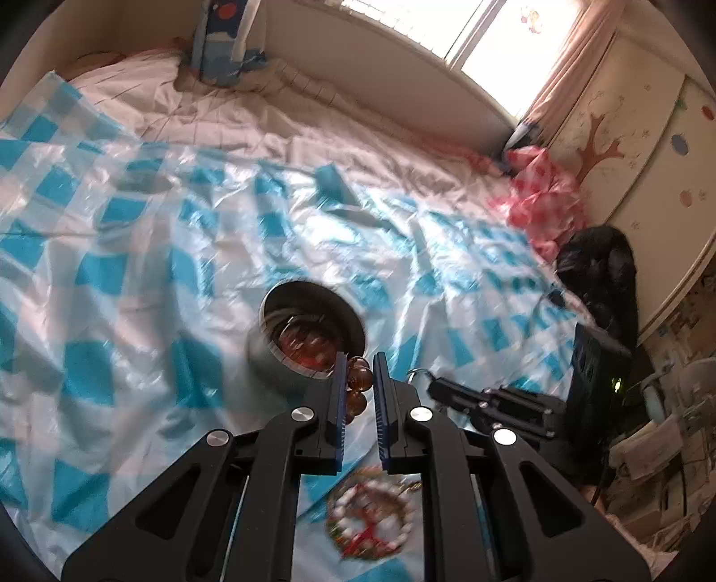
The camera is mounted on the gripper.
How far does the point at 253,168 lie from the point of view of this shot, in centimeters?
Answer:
Around 43.3 centimeters.
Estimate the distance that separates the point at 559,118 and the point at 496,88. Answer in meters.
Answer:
About 0.432 meters.
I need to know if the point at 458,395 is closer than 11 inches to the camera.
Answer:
yes
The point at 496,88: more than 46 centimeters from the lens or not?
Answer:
yes
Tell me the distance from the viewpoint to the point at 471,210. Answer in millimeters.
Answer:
860 millimeters, roughly.
